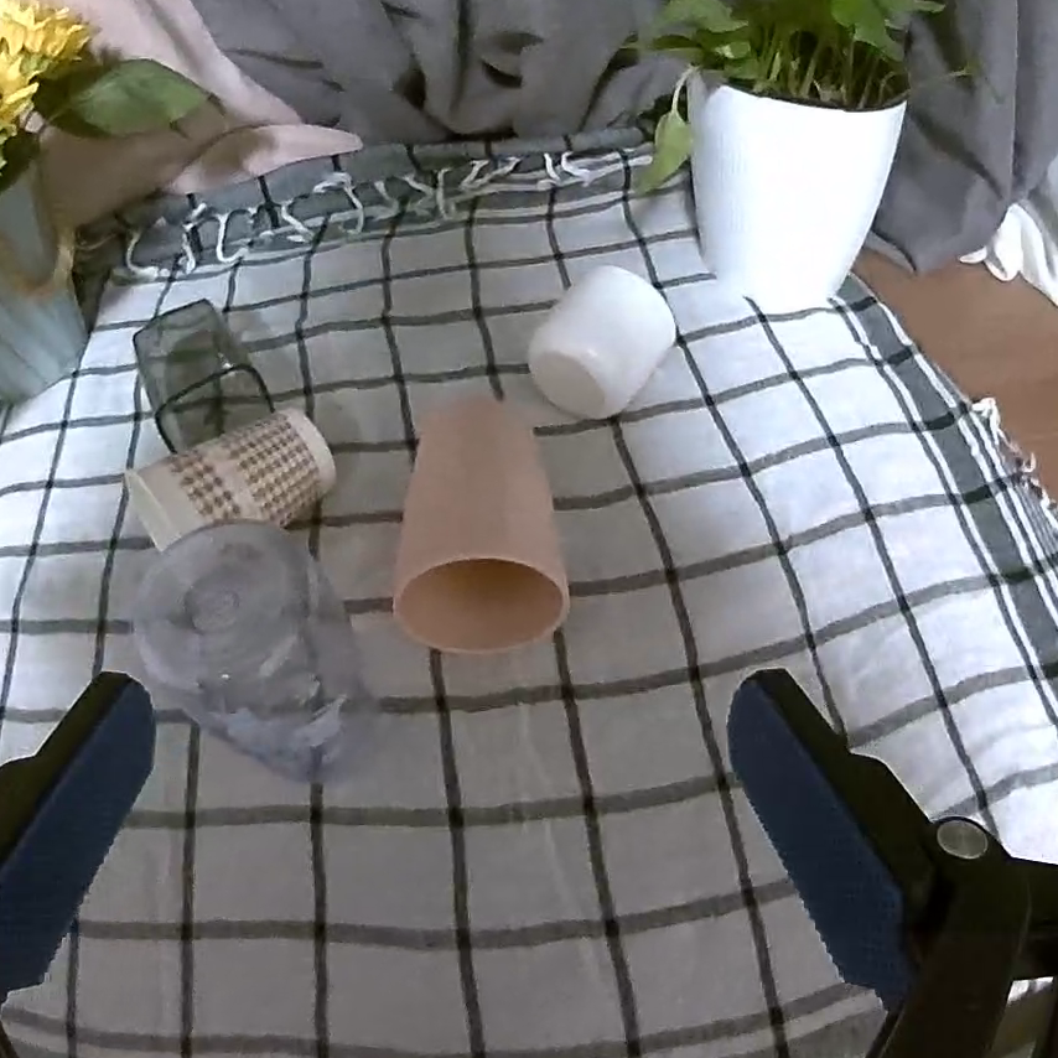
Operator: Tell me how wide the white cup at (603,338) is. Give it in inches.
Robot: around 2.5 inches
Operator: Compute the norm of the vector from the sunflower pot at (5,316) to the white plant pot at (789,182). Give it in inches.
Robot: around 19.9 inches
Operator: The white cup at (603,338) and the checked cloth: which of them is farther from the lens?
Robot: the white cup
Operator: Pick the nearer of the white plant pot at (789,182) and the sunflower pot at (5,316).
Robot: the white plant pot
